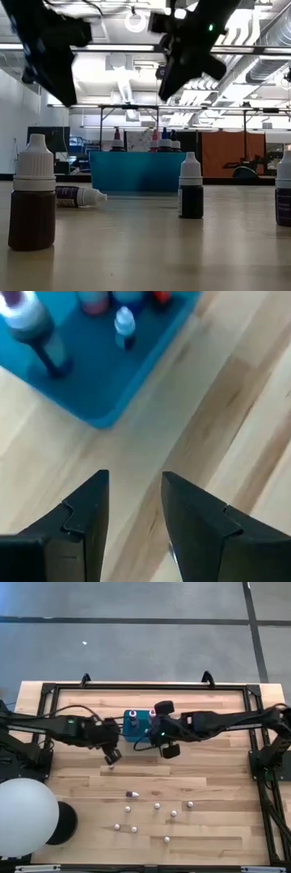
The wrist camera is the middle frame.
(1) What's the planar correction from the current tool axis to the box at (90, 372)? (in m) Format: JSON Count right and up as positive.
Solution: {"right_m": -0.037, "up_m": 0.028}
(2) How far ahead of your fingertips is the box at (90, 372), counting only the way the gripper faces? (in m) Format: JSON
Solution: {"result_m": 0.177}
